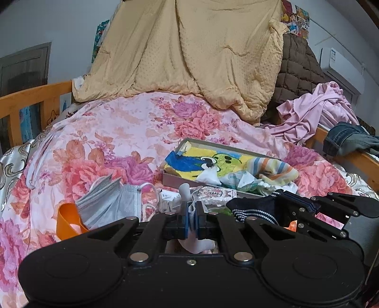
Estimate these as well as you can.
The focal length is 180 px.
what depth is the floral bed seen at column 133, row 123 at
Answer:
About 657 millimeters.
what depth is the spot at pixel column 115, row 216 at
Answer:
About 227 millimeters.
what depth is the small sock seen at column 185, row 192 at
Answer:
About 150 millimeters.
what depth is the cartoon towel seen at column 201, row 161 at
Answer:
About 551 millimeters.
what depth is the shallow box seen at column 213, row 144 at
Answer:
About 618 millimeters.
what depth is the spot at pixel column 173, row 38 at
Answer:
About 925 millimeters.
